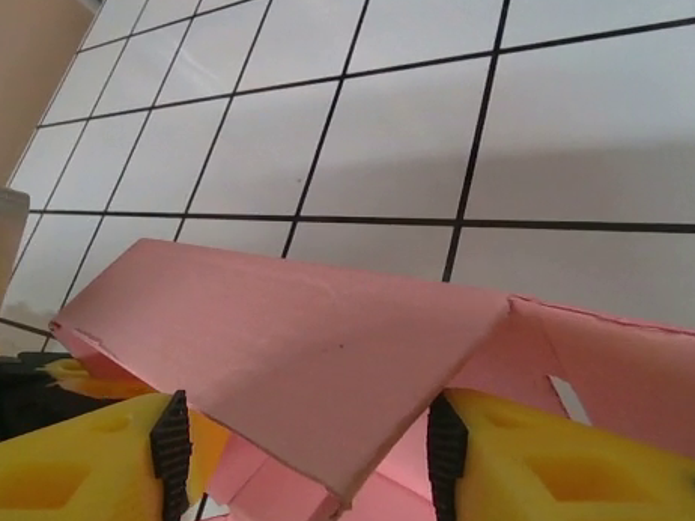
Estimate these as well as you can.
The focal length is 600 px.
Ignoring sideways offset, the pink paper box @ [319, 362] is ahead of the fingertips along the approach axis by 15 mm.
